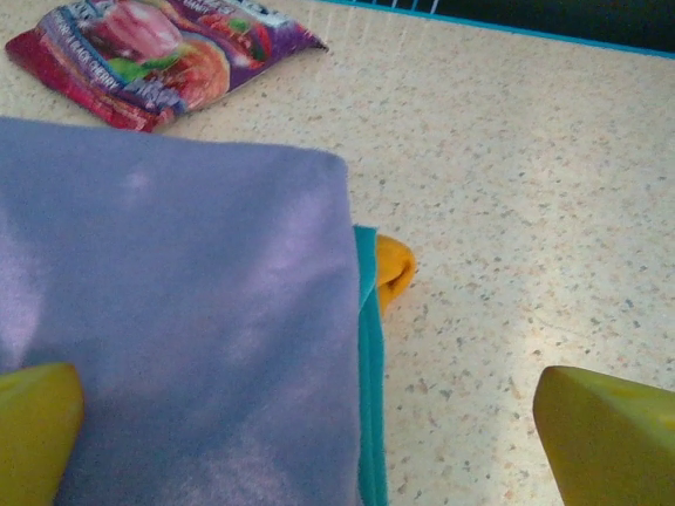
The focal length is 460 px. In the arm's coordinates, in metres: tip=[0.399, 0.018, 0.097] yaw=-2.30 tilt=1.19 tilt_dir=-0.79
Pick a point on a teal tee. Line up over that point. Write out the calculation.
Teal tee: pixel (370, 402)
Where the gripper would land: (300, 405)
Offset right in the picture ≈ 0.022 m
Offset up in the picture ≈ 0.009 m
Picture right, in the arm's axes = (cos(yaw), sin(yaw)) = (cos(-2.30), sin(-2.30)) = (-0.666, -0.746)
Picture up, in the arm's axes = (-sin(yaw), cos(yaw)) = (0.746, -0.666)
Move = offset right × picture right + offset up × picture up = 0.022 × (-0.666, -0.746) + 0.009 × (0.746, -0.666) = (-0.008, -0.022) m
Target = tip + move = (0.399, 0.018) + (-0.008, -0.022) = (0.391, -0.004) m
Distance to move = √((-0.008)² + (-0.022)²) = 0.023 m
Lined up before the move (within 0.02 m)? 0.023 ≥ 0.02, so no
